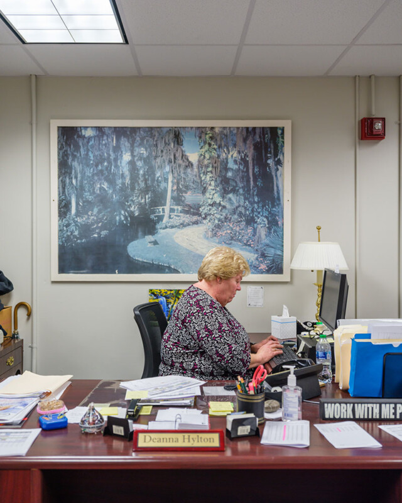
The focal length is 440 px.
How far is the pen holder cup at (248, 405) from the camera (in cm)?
142.9
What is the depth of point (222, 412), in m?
1.512
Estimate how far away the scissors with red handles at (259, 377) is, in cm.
154.1
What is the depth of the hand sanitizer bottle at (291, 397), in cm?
145.3
